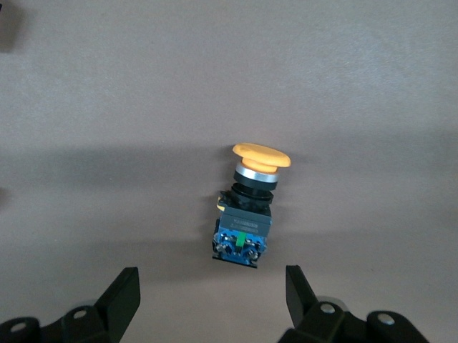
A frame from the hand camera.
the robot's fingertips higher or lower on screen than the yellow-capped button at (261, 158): Lower
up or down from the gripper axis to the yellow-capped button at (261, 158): Up
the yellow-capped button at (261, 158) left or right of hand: Right
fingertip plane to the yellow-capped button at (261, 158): 0.6 in
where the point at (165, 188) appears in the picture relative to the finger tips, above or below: Above
